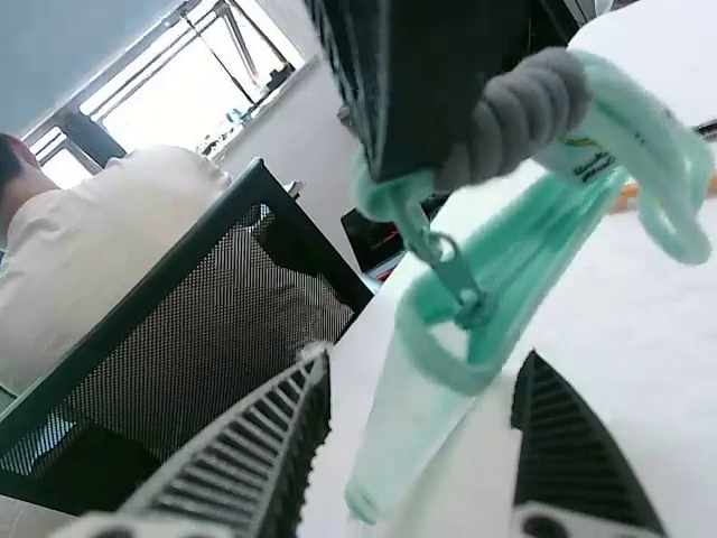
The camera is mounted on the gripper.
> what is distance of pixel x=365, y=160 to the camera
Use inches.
Approximately 3.7 in.
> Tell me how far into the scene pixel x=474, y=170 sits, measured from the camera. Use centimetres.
Approximately 9.1 cm.
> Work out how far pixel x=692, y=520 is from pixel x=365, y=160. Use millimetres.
Approximately 189 mm.
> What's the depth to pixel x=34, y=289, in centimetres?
Approximately 72.9 cm.
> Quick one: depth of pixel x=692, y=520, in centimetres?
Approximately 18.5 cm.
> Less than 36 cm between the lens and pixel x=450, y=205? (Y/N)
N.
